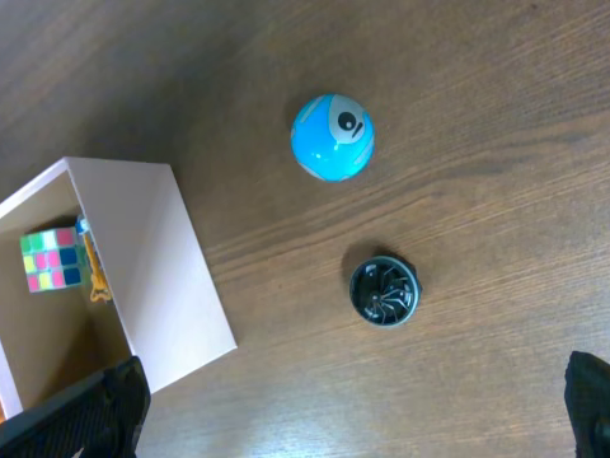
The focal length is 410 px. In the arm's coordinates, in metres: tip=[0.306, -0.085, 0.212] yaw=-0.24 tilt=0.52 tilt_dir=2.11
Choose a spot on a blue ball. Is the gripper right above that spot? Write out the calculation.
Blue ball: at (333, 129)
Spot straight below the gripper: (460, 257)
Error right in the image ≈ -0.077 m
Error up in the image ≈ 0.087 m
Image right, in the arm's axes = (cos(yaw), sin(yaw)) = (cos(-0.24), sin(-0.24)) = (0.971, -0.238)
Image up, in the arm's axes = (-sin(yaw), cos(yaw)) = (0.238, 0.971)
Move = error right × image right + error up × image up = -0.077 × (0.971, -0.238) + 0.087 × (0.238, 0.971) = (-0.054, 0.103) m
Goal = tip + move = (0.306, -0.085) + (-0.054, 0.103) = (0.252, 0.018) m
Length of the move = √((-0.054)² + 0.103²) = 0.116 m
Lined up (within 0.02 m)? 0.116 ≥ 0.02, so no
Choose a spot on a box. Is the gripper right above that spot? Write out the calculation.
Box: at (54, 336)
Spot straight below the gripper: (460, 257)
Error right in the image ≈ -0.397 m
Error up in the image ≈ -0.101 m
Image right, in the arm's axes = (cos(yaw), sin(yaw)) = (cos(-0.24), sin(-0.24)) = (0.971, -0.238)
Image up, in the arm's axes = (-sin(yaw), cos(yaw)) = (0.238, 0.971)
Move = error right × image right + error up × image up = -0.397 × (0.971, -0.238) + (-0.101) × (0.238, 0.971) = (-0.410, -0.004) m
Goal = tip + move = (0.306, -0.085) + (-0.410, -0.004) = (-0.104, -0.089) m
Length of the move = √((-0.410)² + (-0.004)²) = 0.410 m
Lined up (within 0.02 m)? 0.410 ≥ 0.02, so no
